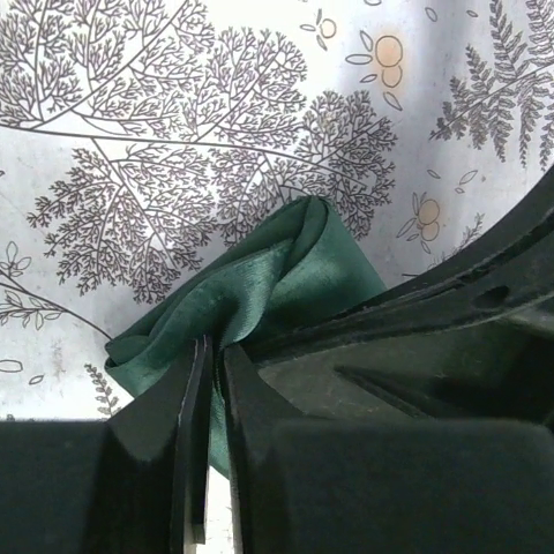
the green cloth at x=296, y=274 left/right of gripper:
Right
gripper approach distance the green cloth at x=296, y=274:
1.4 cm
